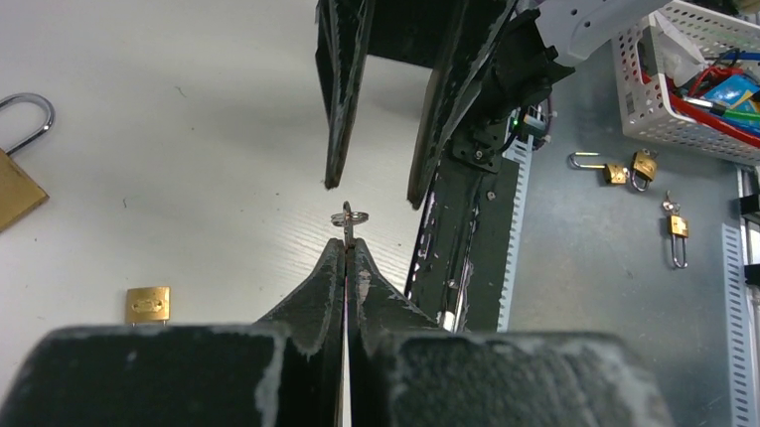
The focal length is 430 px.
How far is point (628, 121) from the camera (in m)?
0.632
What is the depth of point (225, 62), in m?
0.501
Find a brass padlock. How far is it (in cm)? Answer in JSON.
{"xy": [642, 164], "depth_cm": 61.9}
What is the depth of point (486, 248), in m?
0.520
